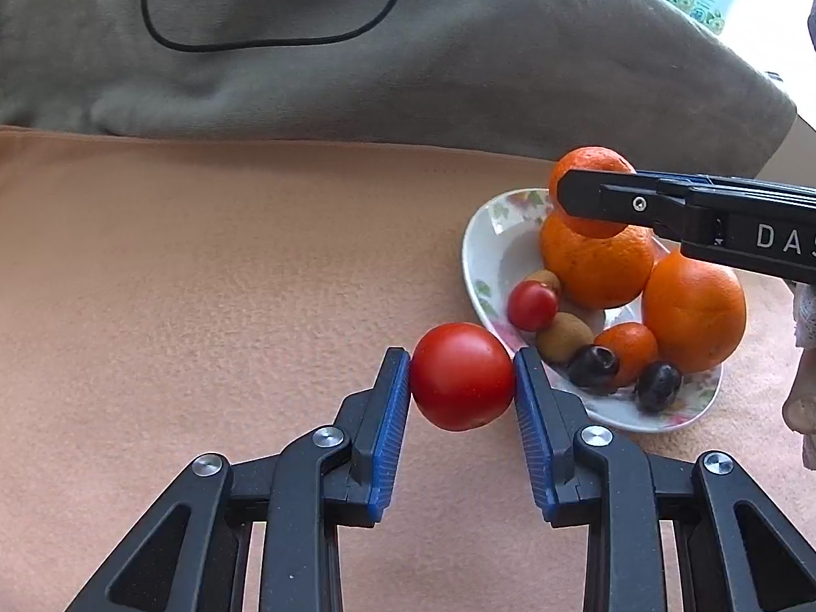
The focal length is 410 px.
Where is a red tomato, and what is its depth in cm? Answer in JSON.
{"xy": [461, 377], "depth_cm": 10.4}
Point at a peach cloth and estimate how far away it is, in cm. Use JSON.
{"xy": [143, 305], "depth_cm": 15.1}
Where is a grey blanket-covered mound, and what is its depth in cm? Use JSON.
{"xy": [512, 44], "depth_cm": 24.2}
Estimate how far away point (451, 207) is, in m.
0.27
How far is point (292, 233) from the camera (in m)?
0.21
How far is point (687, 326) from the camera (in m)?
0.18
